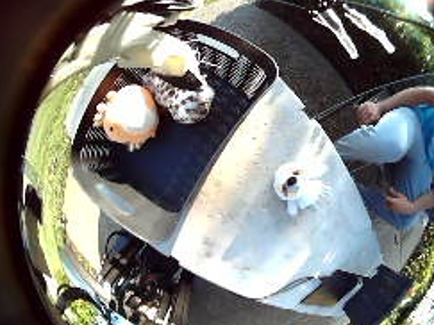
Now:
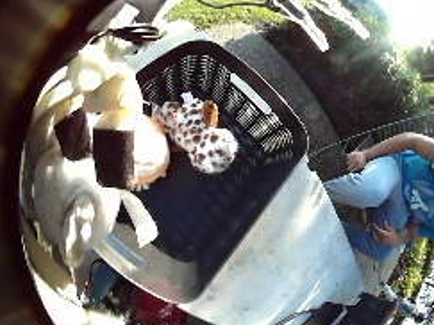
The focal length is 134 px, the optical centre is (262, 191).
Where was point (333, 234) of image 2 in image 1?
[343, 193]
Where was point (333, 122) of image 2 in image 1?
[345, 79]
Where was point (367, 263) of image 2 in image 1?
[387, 232]
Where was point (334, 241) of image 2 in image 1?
[345, 202]
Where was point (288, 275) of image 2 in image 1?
[289, 234]
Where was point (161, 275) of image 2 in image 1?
[147, 220]
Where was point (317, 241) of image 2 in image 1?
[322, 198]
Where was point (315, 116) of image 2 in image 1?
[325, 75]
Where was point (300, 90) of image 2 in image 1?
[305, 48]
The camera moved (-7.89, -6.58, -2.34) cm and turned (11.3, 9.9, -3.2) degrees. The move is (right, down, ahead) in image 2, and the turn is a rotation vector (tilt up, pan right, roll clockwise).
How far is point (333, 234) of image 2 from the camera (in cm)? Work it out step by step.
In image 1: (343, 193)
Lens distortion: too large to triangulate
Depth ≈ 47.8 cm
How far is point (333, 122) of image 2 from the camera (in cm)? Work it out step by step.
In image 1: (345, 79)
Lens distortion: too large to triangulate
Depth ≈ 112.1 cm
